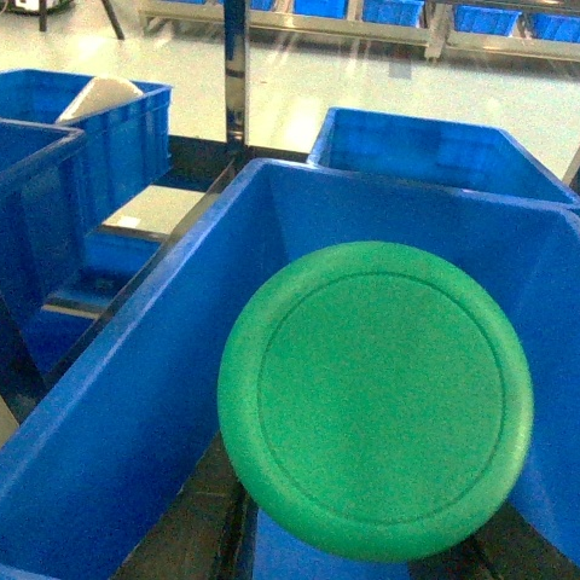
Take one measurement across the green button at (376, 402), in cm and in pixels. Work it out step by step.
Physical size ≈ 4.2 cm
Edge pixels: (218, 402), (533, 402)
Apparent size = 533 − 218 = 315 px
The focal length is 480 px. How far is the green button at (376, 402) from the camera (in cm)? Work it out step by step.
Depth = focal length × physical size ÷ apparent size = 480 × 4.2 ÷ 315 = 6.4 cm
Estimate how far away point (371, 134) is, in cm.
91.7
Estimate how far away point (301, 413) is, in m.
0.064
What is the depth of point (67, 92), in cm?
98.4
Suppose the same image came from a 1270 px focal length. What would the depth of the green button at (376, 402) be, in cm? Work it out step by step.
Depth = focal length × physical size ÷ apparent size = 1270 × 4.2 ÷ 315 = 16.9 cm
